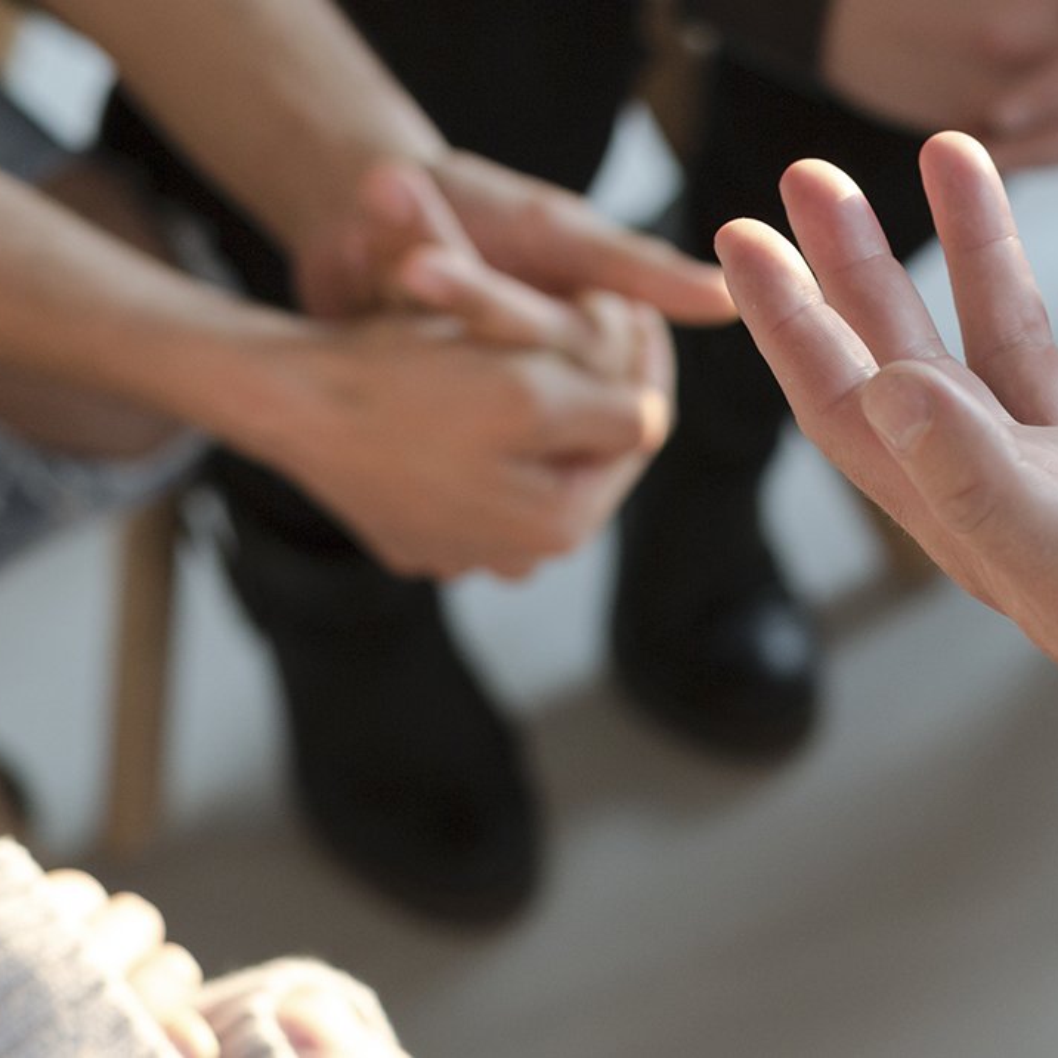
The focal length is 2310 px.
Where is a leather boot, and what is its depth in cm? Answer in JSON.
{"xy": [381, 715], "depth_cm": 128.2}
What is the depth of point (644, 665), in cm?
137.2
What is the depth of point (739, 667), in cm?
134.2
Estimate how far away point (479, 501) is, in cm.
97.9
